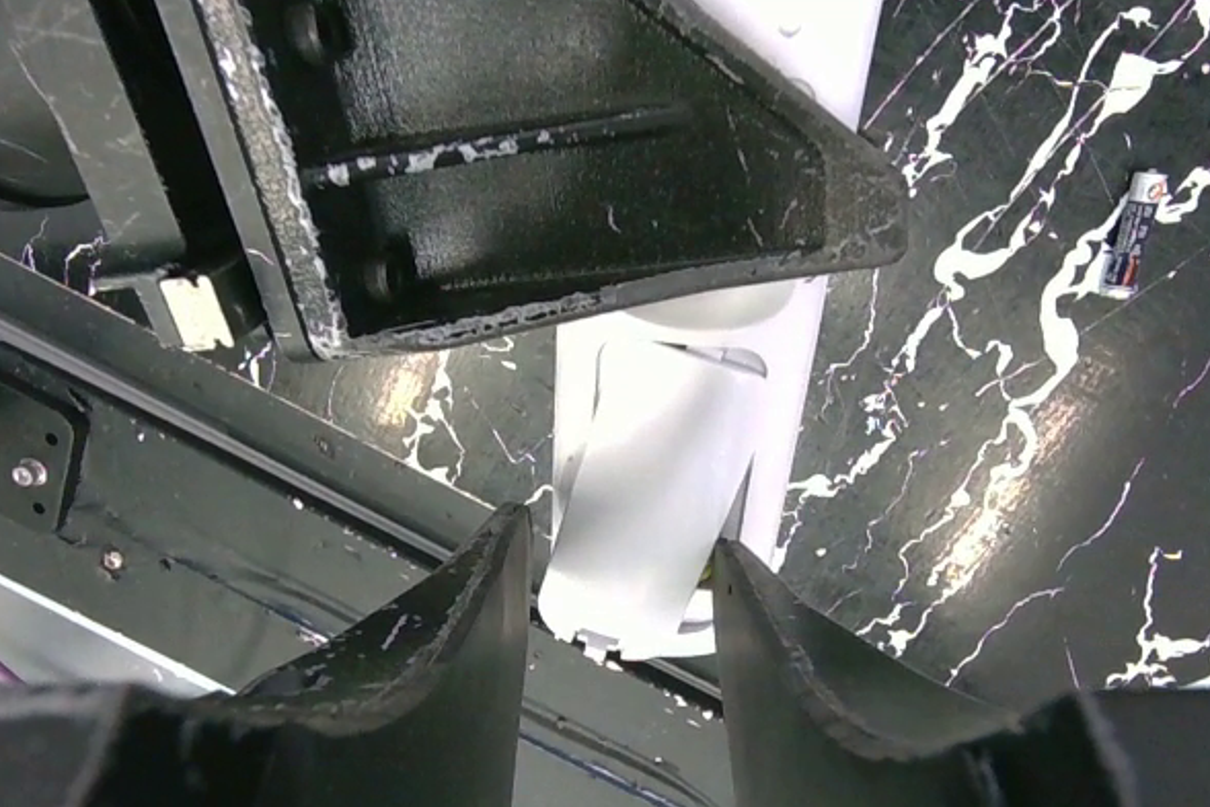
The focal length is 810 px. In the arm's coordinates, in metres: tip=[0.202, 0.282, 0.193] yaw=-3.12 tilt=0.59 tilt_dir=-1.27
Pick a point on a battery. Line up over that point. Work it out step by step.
Battery: pixel (1147, 194)
Spot straight below the gripper: (627, 563)
Error right in the picture ≈ 0.144 m
Error up in the picture ≈ 0.068 m
Picture right, in the arm's axes = (cos(yaw), sin(yaw)) = (cos(-3.12), sin(-3.12)) = (-1.000, -0.022)
Picture up, in the arm's axes = (-sin(yaw), cos(yaw)) = (0.022, -1.000)
Move = error right · picture right + error up · picture up = 0.144 · (-1.000, -0.022) + 0.068 · (0.022, -1.000) = (-0.143, -0.071) m
Target = tip + move = (0.202, 0.282) + (-0.143, -0.071) = (0.059, 0.211) m
Distance to move = √((-0.143)² + (-0.071)²) = 0.160 m
Lined up before moving (within 0.02 m)? 0.160 ≥ 0.02, so no
